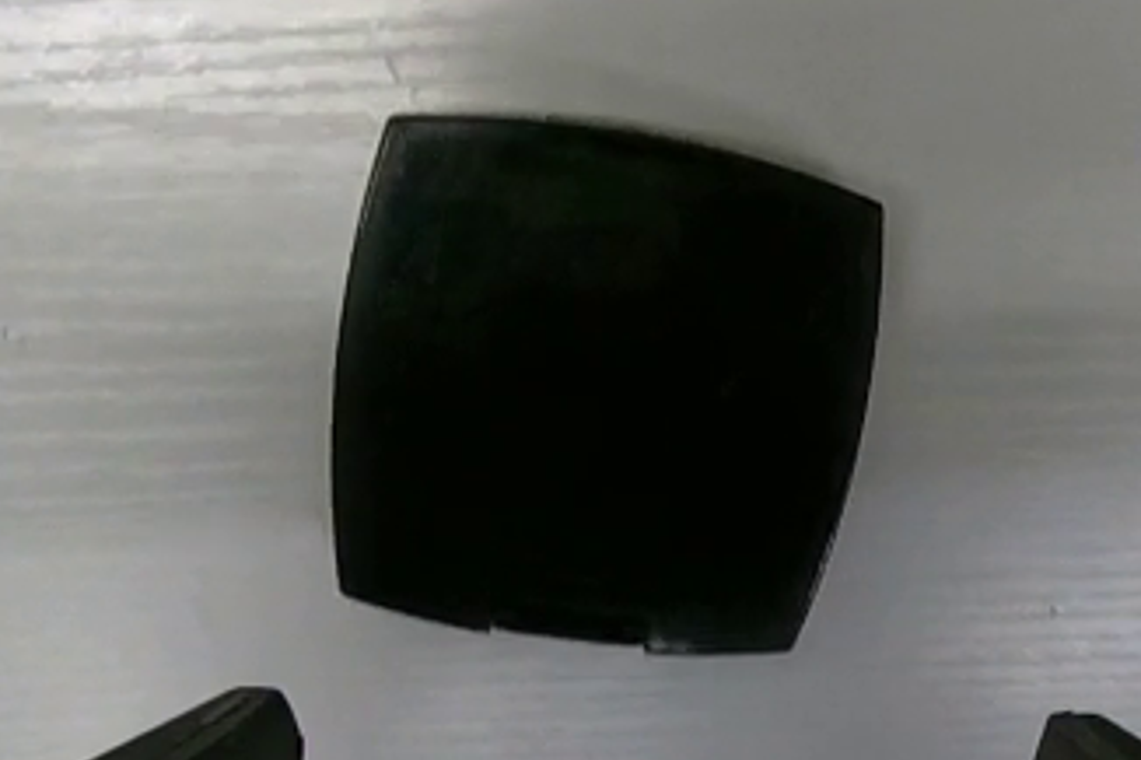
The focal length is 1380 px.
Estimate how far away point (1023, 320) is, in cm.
19.6
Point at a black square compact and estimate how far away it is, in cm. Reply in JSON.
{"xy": [614, 387], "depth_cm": 17.3}
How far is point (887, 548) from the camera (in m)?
0.20
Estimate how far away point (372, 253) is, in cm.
16.6
